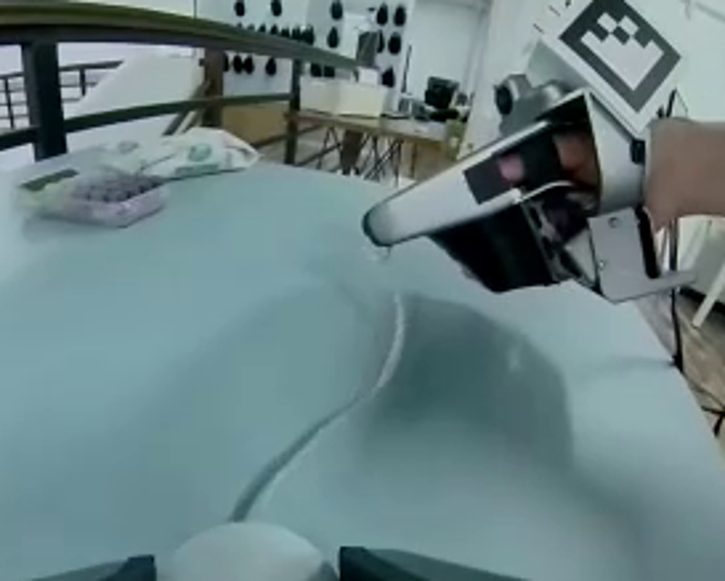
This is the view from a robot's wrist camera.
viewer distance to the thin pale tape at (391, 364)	211 millimeters
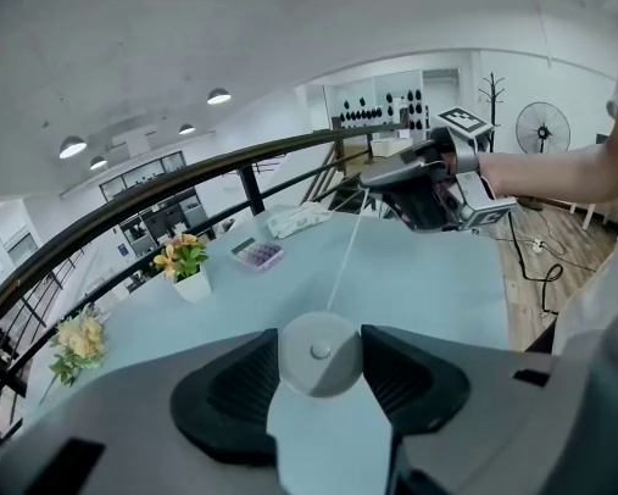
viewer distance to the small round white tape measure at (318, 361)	90 millimeters
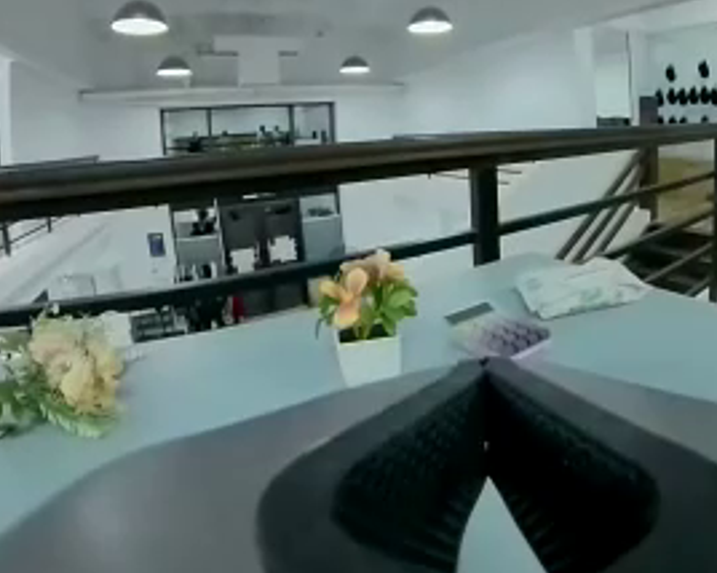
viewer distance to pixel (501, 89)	4457 millimeters
